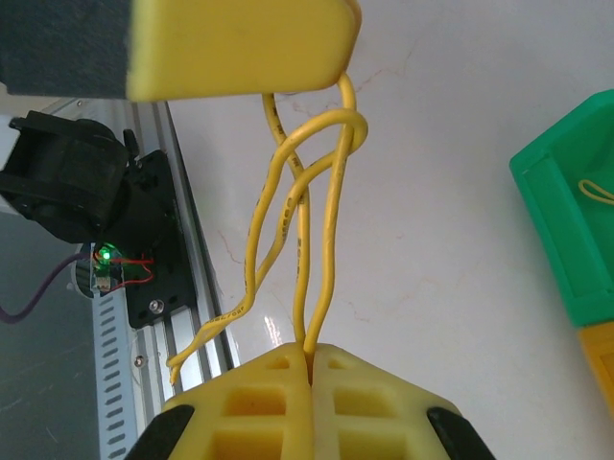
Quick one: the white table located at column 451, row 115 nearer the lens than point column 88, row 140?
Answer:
nope
